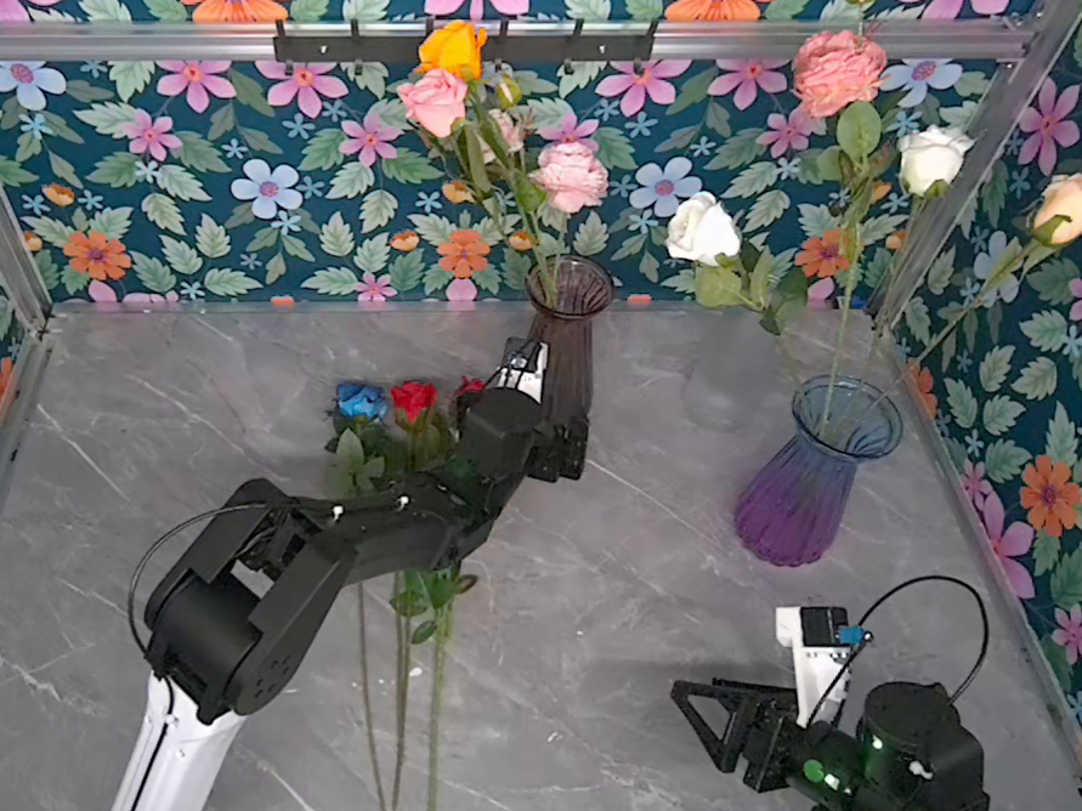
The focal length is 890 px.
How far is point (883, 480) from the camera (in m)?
1.058
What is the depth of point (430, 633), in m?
0.927
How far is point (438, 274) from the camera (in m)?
1.219
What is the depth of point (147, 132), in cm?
105.0
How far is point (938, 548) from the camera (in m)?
1.001
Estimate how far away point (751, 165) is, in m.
1.094
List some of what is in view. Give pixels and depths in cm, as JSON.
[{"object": "cream white rose stem", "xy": [1071, 203], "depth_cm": 71.8}, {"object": "pink carnation stem", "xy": [843, 79], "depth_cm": 75.8}, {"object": "small white bud stem", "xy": [932, 157], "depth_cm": 74.7}, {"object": "pink rose spray stem", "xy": [438, 105], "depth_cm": 80.4}]
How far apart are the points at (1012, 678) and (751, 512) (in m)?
0.295
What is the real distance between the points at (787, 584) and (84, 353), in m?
0.912
